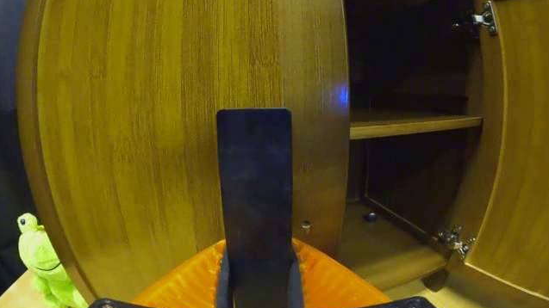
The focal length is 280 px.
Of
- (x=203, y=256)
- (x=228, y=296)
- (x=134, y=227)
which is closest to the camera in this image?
(x=228, y=296)

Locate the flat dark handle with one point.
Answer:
(255, 192)

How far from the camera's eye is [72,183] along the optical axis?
0.140 metres

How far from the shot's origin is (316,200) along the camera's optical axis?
12.7 cm

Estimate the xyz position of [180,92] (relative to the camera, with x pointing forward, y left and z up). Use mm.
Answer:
(122, 44, 32)

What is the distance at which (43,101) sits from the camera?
0.415ft

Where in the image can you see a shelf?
(405,123)

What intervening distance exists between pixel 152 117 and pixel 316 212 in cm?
9.6

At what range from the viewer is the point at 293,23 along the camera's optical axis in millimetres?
107

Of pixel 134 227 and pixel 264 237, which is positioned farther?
pixel 134 227

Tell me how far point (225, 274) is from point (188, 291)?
0.016 meters

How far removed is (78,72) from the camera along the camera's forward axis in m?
0.120

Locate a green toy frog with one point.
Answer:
(45,265)

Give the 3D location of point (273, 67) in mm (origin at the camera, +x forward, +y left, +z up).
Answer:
(116, 0, 43)

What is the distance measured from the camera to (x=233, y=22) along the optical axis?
111 mm

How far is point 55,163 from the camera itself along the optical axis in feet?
0.451

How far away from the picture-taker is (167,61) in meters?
0.117

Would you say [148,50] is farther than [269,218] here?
Yes

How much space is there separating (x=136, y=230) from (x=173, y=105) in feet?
0.298

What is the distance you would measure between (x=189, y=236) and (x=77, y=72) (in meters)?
0.124
